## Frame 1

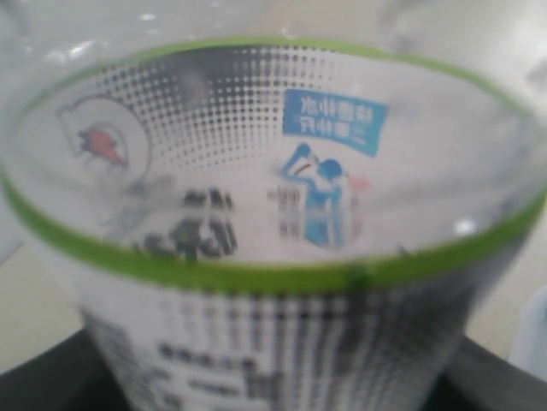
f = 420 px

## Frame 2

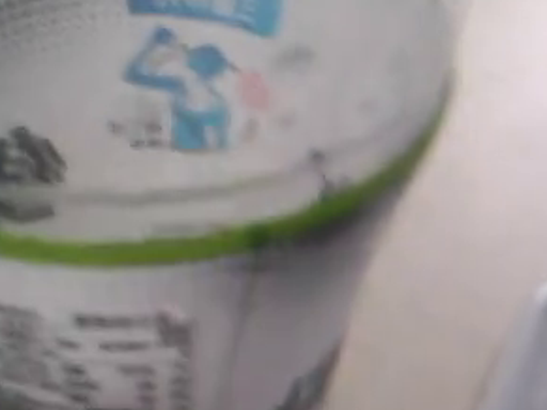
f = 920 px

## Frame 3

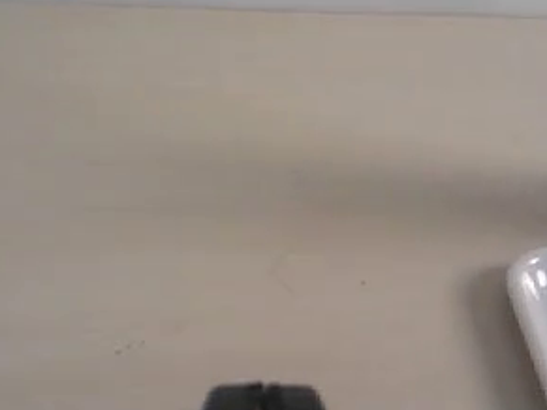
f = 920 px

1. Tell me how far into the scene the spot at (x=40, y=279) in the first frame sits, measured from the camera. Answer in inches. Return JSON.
{"result_in": 10}
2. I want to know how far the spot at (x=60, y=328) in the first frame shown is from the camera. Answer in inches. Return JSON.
{"result_in": 9}
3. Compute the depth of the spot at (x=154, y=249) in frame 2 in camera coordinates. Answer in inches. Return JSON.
{"result_in": 3}
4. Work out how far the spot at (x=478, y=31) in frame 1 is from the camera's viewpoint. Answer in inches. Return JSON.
{"result_in": 14}
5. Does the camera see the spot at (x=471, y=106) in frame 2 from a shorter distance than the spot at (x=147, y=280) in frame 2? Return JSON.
{"result": false}
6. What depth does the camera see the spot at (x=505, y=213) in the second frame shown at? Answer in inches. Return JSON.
{"result_in": 11}
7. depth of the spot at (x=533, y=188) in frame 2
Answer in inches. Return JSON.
{"result_in": 12}
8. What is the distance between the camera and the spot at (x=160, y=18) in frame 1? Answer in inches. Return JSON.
{"result_in": 15}
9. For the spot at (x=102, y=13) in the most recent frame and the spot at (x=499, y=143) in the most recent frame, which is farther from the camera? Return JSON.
{"result": "spot at (x=102, y=13) in the most recent frame"}
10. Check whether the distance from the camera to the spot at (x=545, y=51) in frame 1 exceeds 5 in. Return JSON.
{"result": true}
